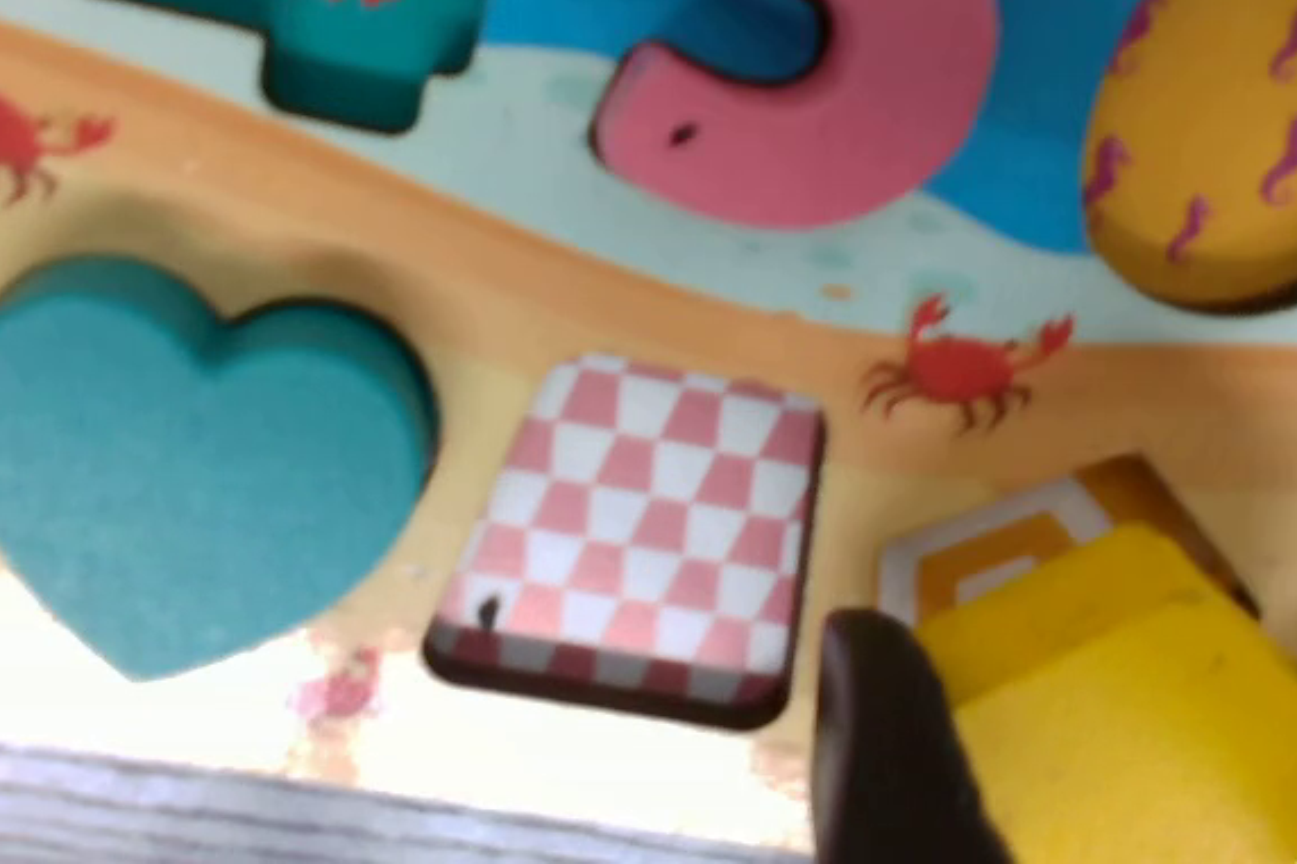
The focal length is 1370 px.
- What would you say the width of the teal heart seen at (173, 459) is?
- roughly 1.4 inches
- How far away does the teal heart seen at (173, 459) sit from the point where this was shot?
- roughly 4.3 inches
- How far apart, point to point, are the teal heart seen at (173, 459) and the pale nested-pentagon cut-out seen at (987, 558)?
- roughly 2.8 inches
